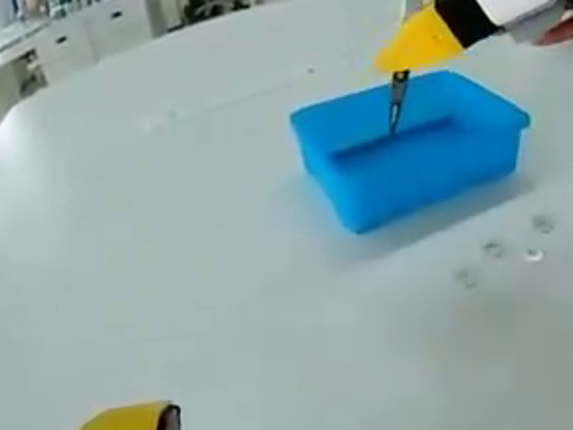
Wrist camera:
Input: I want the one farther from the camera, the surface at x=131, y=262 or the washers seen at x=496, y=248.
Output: surface at x=131, y=262
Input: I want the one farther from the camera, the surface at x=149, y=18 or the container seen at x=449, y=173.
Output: surface at x=149, y=18
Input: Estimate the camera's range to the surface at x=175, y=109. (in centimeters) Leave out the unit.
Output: 56.5
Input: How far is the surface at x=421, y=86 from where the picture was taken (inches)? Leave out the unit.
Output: 14.6
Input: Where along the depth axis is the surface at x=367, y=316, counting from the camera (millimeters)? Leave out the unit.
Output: 250
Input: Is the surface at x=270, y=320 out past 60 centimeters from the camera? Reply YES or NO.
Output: NO
